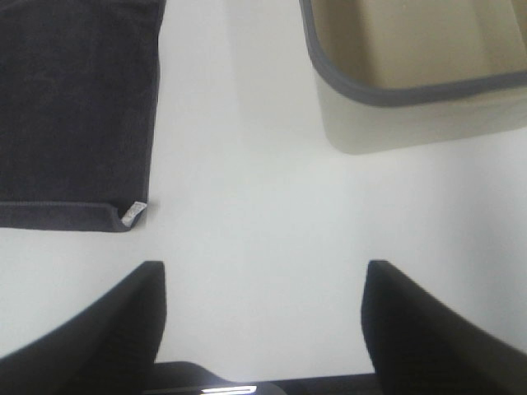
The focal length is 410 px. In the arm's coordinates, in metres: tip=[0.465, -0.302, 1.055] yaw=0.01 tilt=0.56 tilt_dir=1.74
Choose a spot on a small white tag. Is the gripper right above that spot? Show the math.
Small white tag: pixel (134, 211)
Spot straight below the gripper: (285, 269)
Gap right in the image ≈ -0.159 m
Gap up in the image ≈ 0.060 m
Image right, in the arm's axes = (cos(yaw), sin(yaw)) = (cos(0.01), sin(0.01)) = (1.000, 0.010)
Image up, in the arm's axes = (-sin(yaw), cos(yaw)) = (-0.010, 1.000)
Move = gap right × image right + gap up × image up = -0.159 × (1.000, 0.010) + 0.060 × (-0.010, 1.000) = (-0.160, 0.058) m
Goal = tip + move = (0.465, -0.302) + (-0.160, 0.058) = (0.305, -0.244) m
Length of the move = √((-0.160)² + 0.058²) = 0.170 m
Lined up (within 0.02 m)? 0.170 ≥ 0.02, so no
